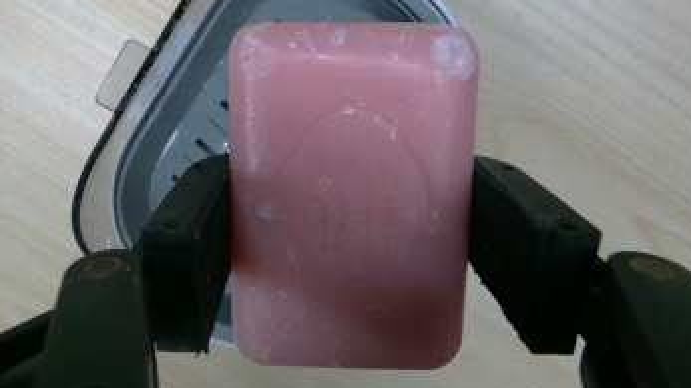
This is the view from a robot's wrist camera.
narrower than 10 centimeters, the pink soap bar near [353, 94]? Yes
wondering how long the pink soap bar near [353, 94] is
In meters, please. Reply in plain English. Along its longest axis, the pink soap bar near [353, 94] measures 0.071 meters.
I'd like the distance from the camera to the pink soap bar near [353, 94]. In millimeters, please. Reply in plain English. The depth of the pink soap bar near [353, 94] is 85 millimeters.
